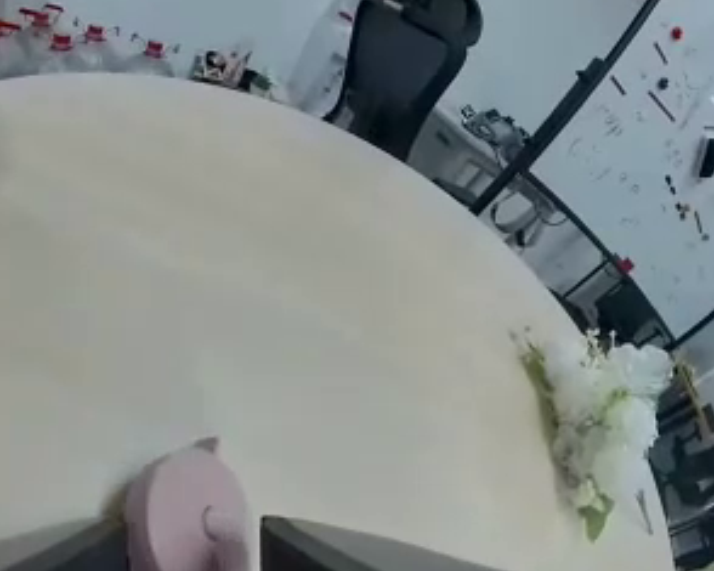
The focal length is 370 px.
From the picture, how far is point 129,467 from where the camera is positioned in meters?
0.105

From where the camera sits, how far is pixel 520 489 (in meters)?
0.253

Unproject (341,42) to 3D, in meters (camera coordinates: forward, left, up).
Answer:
(1.508, -0.002, 1.027)

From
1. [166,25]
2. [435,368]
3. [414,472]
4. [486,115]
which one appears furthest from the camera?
[486,115]

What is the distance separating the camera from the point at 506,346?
38.0 centimetres

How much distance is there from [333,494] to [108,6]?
6.034 ft

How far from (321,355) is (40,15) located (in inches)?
68.39

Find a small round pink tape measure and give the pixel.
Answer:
(190,526)

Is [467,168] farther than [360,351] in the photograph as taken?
Yes

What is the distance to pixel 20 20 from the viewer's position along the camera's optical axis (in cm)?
88.1

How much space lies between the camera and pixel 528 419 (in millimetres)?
320

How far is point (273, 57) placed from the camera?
1.607 m

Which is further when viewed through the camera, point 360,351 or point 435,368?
point 435,368

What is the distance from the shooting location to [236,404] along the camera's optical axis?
0.153 m

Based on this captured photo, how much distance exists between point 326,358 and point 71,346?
13.6cm

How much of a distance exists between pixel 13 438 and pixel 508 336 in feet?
1.375

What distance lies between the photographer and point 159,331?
15.0 cm

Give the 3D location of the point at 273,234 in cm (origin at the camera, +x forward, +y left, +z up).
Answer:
(25.8, 5.7, 3.7)
